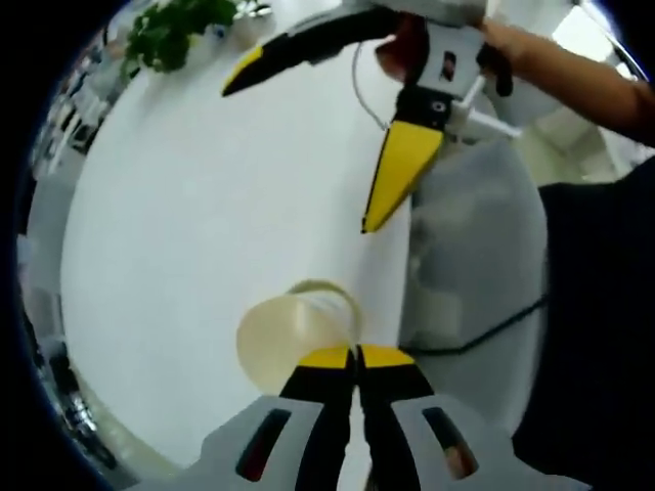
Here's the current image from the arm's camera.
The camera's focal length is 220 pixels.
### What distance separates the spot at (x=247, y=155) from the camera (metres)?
0.293 metres

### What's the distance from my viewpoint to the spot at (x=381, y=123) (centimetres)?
31.0 centimetres

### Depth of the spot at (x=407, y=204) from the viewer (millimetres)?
295 millimetres

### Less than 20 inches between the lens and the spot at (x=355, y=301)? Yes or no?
Yes

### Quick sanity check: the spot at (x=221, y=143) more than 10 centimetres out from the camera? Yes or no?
Yes

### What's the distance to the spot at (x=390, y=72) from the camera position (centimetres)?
12.0 centimetres

